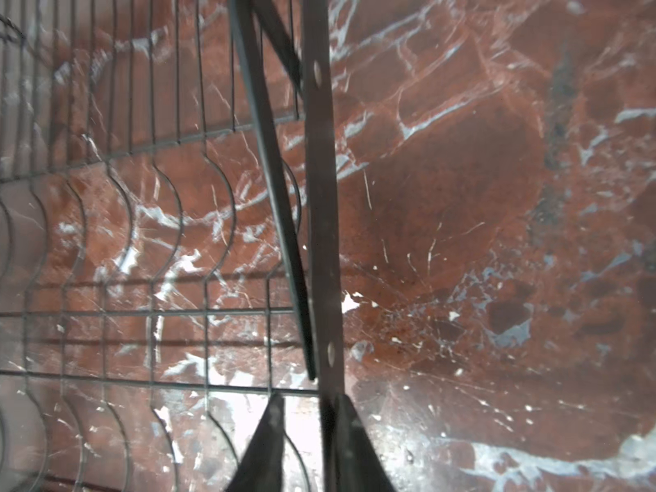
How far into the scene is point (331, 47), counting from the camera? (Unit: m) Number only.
0.162
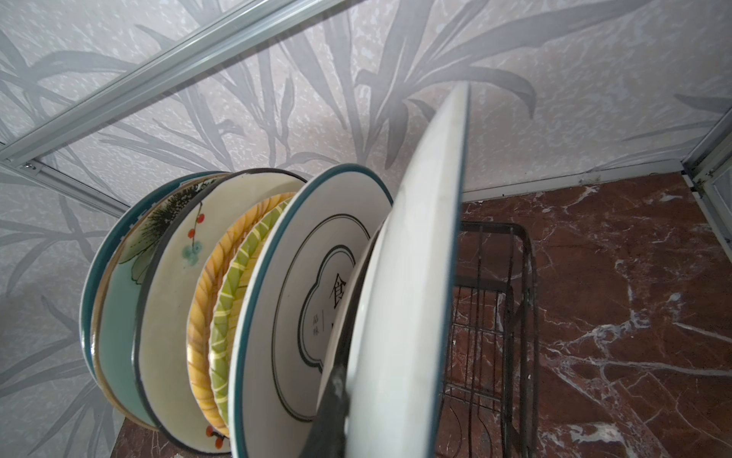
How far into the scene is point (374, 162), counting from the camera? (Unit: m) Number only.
0.496
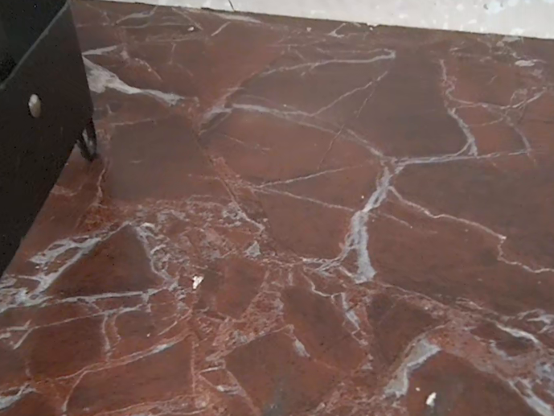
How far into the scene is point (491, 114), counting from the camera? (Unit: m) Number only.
0.321
